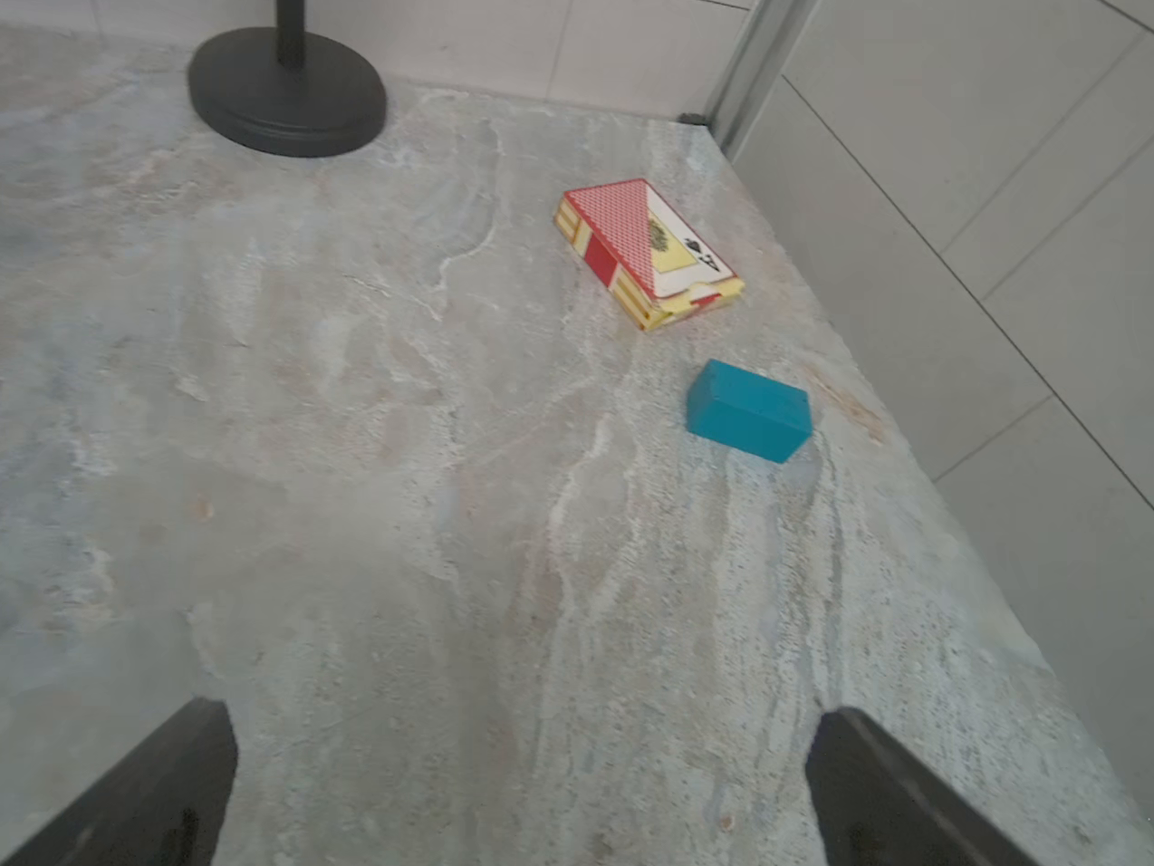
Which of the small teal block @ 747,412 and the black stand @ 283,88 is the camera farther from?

The black stand

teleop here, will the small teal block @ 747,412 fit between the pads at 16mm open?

No

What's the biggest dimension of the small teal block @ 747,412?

58mm

